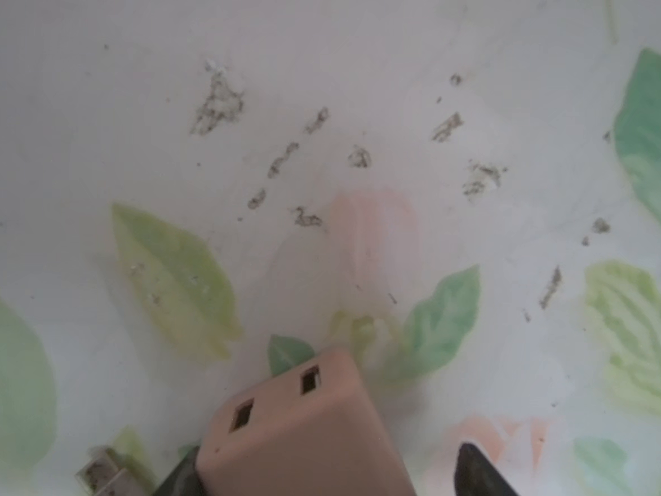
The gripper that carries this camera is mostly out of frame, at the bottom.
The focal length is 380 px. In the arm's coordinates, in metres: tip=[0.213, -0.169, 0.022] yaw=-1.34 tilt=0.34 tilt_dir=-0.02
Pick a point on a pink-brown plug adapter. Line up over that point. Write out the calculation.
Pink-brown plug adapter: at (311, 490)
Spot straight below the gripper: (338, 469)
Gap right in the picture ≈ -0.007 m
Gap up in the picture ≈ 0.004 m
Picture right, in the arm's axes = (cos(yaw), sin(yaw)) = (cos(-1.34), sin(-1.34)) = (0.229, -0.973)
Picture up, in the arm's axes = (-sin(yaw), cos(yaw)) = (0.973, 0.229)
Move = gap right · picture right + gap up · picture up = -0.007 · (0.229, -0.973) + 0.004 · (0.973, 0.229) = (0.002, 0.008) m
New position = tip + move = (0.213, -0.169) + (0.002, 0.008) = (0.215, -0.161) m
Length of the move = √(0.002² + 0.008²) = 0.008 m
Lined up before the move (within 0.02 m)? 0.008 < 0.02, so yes
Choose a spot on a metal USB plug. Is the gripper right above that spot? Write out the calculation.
Metal USB plug: at (107, 484)
Spot straight below the gripper: (338, 469)
Gap right in the picture ≈ -0.061 m
Gap up in the picture ≈ -0.008 m
Picture right, in the arm's axes = (cos(yaw), sin(yaw)) = (cos(-1.34), sin(-1.34)) = (0.229, -0.973)
Picture up, in the arm's axes = (-sin(yaw), cos(yaw)) = (0.973, 0.229)
Move = gap right · picture right + gap up · picture up = -0.061 · (0.229, -0.973) + (-0.008) · (0.973, 0.229) = (-0.022, 0.058) m
New position = tip + move = (0.213, -0.169) + (-0.022, 0.058) = (0.191, -0.111) m
Length of the move = √((-0.022)² + 0.058²) = 0.062 m
Lined up (within 0.02 m)? 0.062 ≥ 0.02, so no
